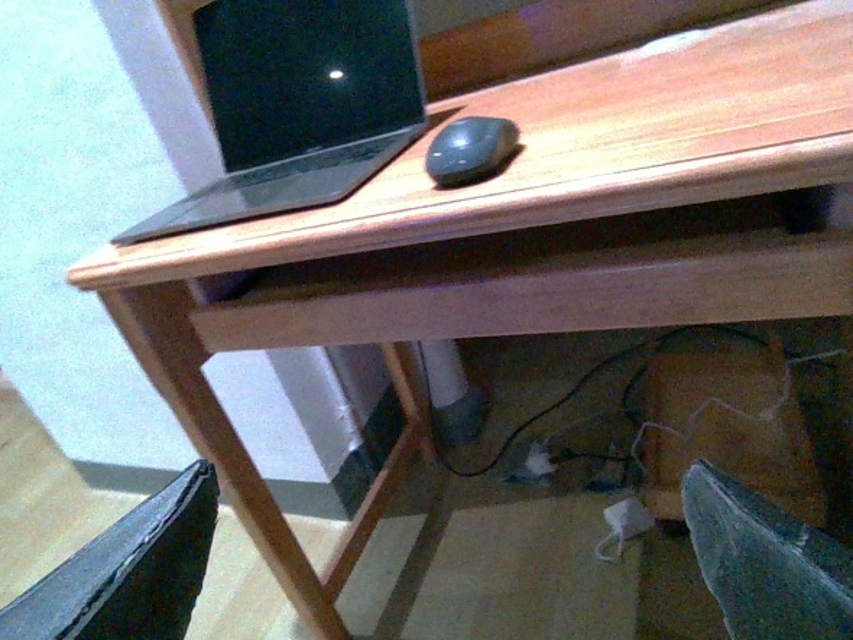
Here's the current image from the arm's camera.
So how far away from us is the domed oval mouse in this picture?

about 387 millimetres

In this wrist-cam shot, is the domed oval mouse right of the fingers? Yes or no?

yes

